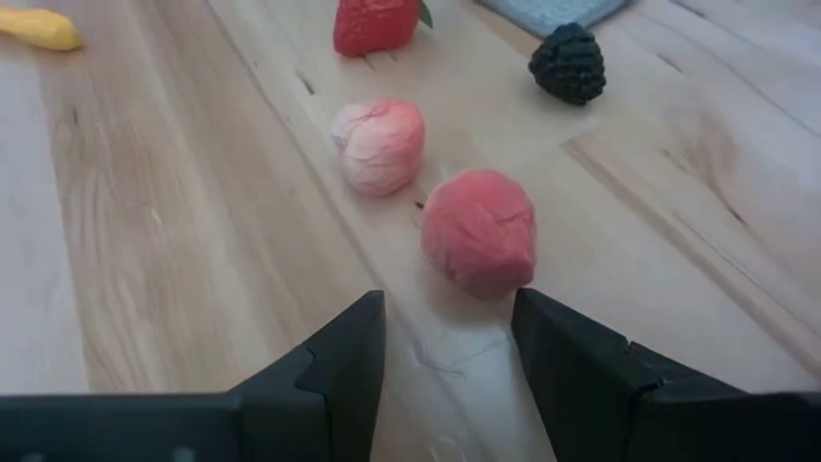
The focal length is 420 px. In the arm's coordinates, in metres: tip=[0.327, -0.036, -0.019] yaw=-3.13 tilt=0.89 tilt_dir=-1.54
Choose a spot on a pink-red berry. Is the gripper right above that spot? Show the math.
Pink-red berry: at (479, 232)
Where the gripper would land: (450, 311)
Error right in the picture ≈ 0.006 m
Error up in the picture ≈ 0.011 m
Picture right, in the arm's axes = (cos(yaw), sin(yaw)) = (cos(-3.13), sin(-3.13)) = (-1.000, -0.012)
Picture up, in the arm's axes = (-sin(yaw), cos(yaw)) = (0.012, -1.000)
Move = error right × picture right + error up × picture up = 0.006 × (-1.000, -0.012) + 0.011 × (0.012, -1.000) = (-0.006, -0.011) m
New position = tip + move = (0.327, -0.036) + (-0.006, -0.011) = (0.321, -0.047) m
Length of the move = √((-0.006)² + (-0.011)²) = 0.013 m
Lined up (within 0.02 m)? 0.013 < 0.02, so yes
